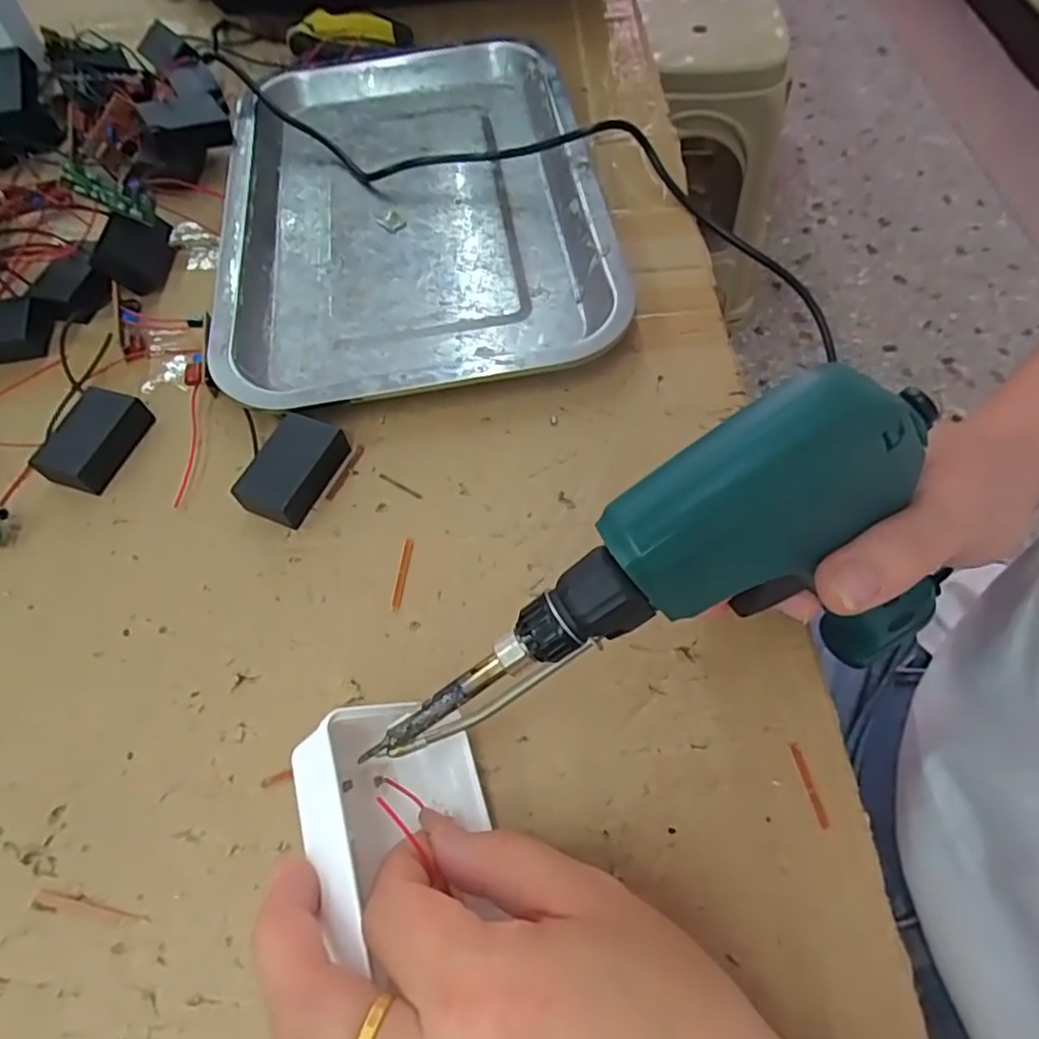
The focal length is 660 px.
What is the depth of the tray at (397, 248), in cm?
38.4
